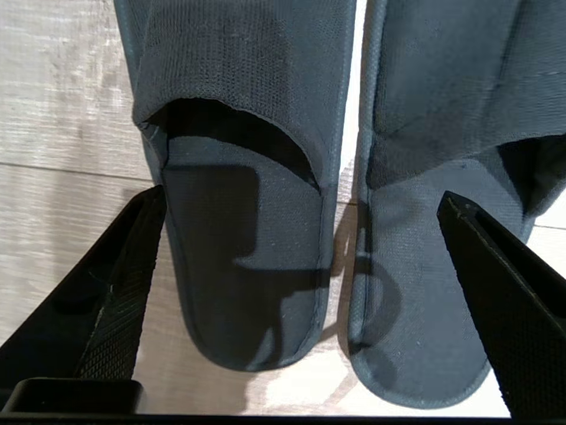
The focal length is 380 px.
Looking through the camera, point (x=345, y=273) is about 0.198 m away.
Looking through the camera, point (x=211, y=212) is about 0.179 m away.
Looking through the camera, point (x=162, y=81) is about 0.120 m away.
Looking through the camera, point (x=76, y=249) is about 0.191 m away.
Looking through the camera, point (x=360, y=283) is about 0.194 m away.
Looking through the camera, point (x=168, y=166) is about 0.175 m away.
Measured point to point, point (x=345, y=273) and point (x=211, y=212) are 0.075 m apart.
